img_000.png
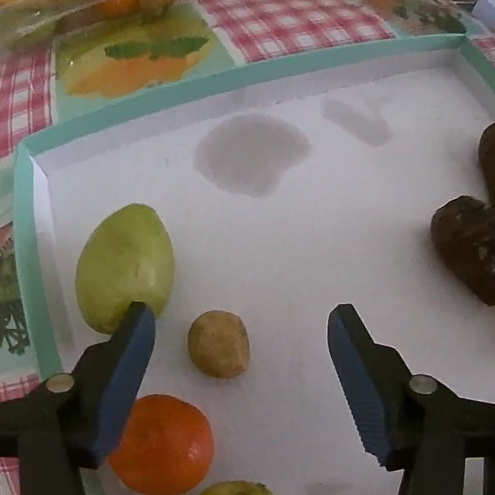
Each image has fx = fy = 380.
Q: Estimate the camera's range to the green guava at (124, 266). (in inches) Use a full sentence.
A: Measured from the camera, the green guava at (124, 266) is 5 in away.
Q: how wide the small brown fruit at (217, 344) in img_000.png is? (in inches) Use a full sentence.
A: The real-world width of the small brown fruit at (217, 344) in img_000.png is close to 1 in.
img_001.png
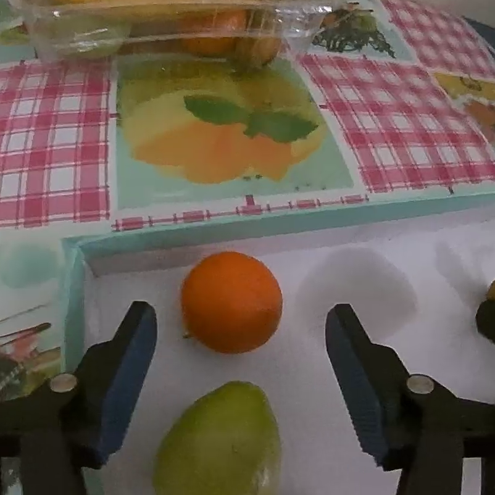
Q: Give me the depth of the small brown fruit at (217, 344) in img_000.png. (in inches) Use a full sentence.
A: The picture puts the small brown fruit at (217, 344) in img_000.png at a depth of 5 in.
